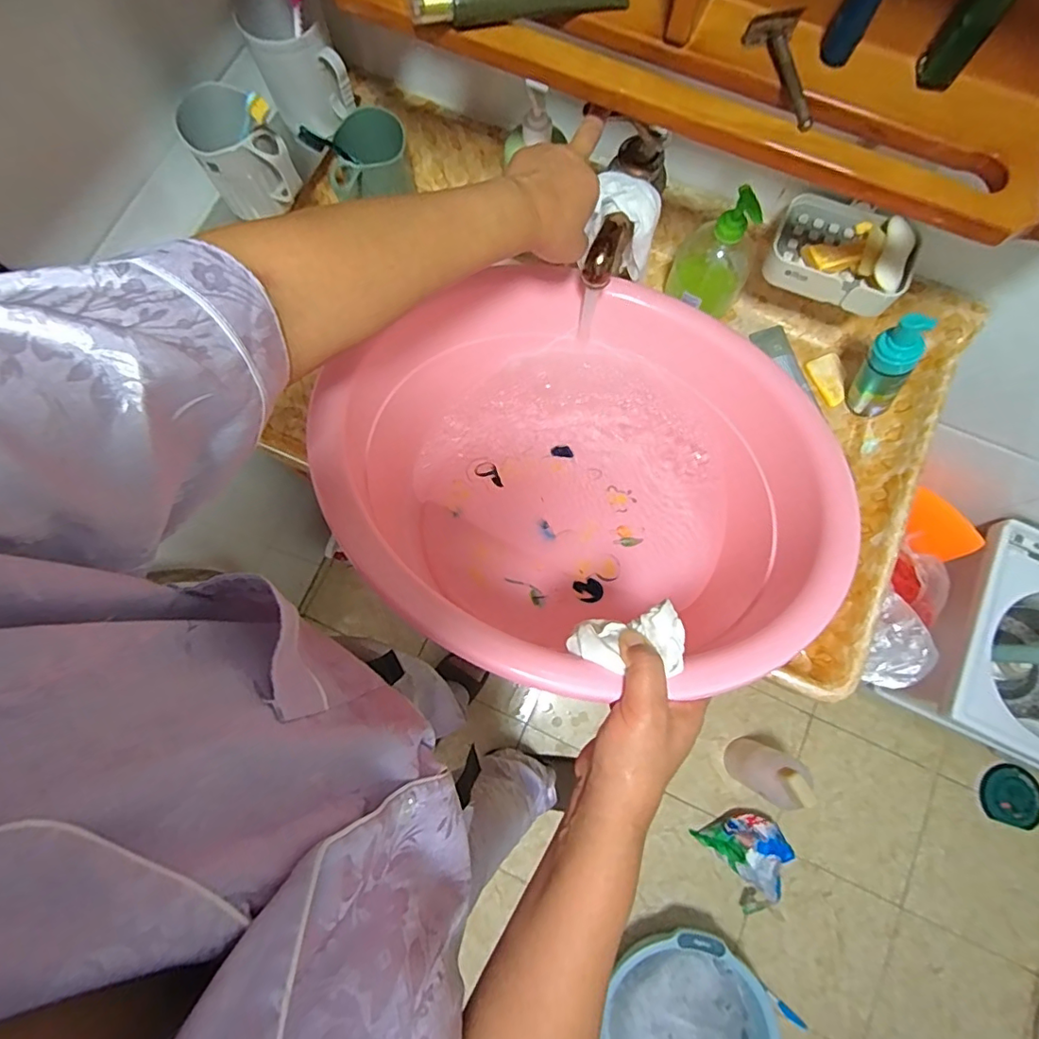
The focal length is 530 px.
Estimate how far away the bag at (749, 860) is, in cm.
124.7
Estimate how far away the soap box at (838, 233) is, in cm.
55.6
